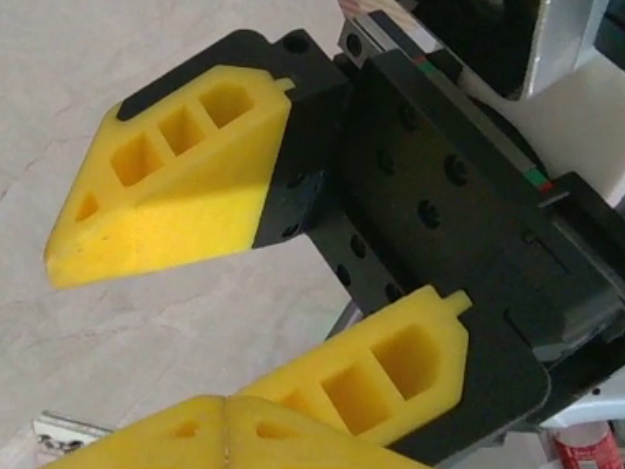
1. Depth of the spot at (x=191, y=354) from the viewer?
0.417 m.
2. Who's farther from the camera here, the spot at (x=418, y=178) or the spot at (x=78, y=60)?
The spot at (x=78, y=60).
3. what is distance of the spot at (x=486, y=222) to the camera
0.136 m.
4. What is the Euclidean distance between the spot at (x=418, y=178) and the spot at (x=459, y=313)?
0.038 m.
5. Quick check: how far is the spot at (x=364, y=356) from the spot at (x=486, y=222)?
0.040 m.
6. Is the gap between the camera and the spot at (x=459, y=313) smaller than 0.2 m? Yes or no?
Yes.
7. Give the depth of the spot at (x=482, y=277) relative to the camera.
0.124 m.
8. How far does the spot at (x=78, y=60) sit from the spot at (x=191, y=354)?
0.199 m.
